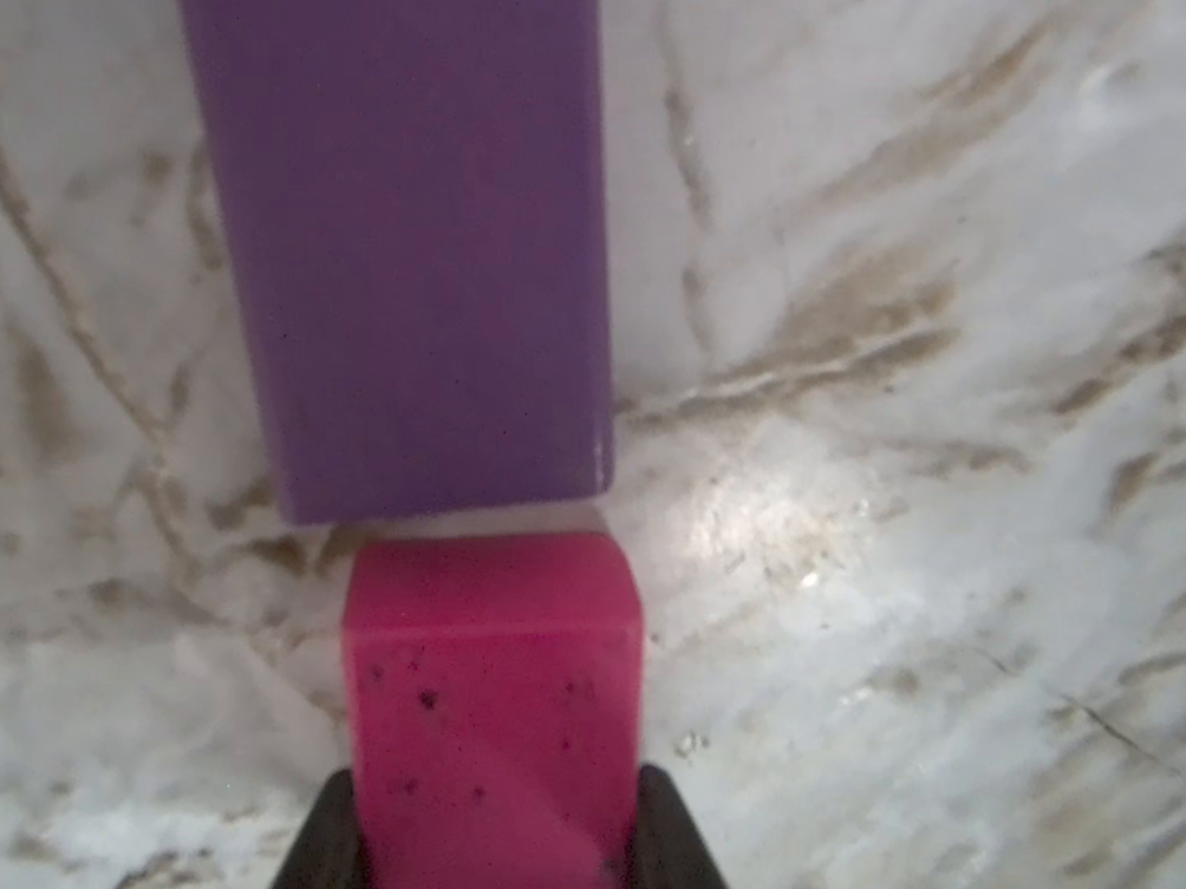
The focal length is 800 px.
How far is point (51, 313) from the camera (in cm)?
7.6
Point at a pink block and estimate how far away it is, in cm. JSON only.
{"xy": [487, 629], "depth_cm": 7.5}
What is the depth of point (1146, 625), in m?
0.095
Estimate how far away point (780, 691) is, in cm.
9.6
